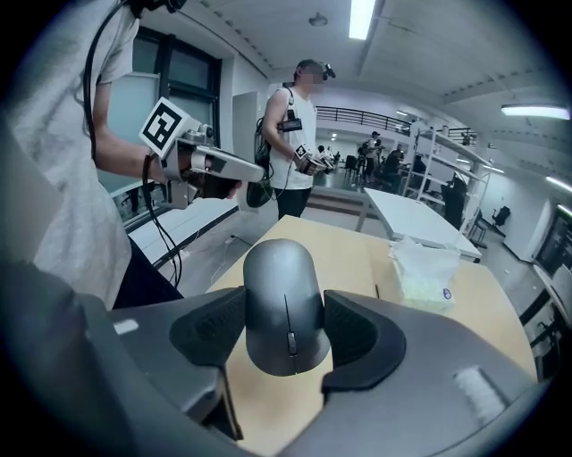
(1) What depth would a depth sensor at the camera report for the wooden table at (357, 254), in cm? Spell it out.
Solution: thirty-five centimetres
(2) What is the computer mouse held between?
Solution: The two gripper jaws
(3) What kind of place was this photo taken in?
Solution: It was taken in a large indoor room with tables, ceiling lights and people working.
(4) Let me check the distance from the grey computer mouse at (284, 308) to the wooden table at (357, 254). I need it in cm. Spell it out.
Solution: thirty-four centimetres
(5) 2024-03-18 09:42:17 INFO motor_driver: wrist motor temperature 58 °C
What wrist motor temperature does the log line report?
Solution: 58 °C
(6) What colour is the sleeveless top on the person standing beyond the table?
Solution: The sleeveless top is white.
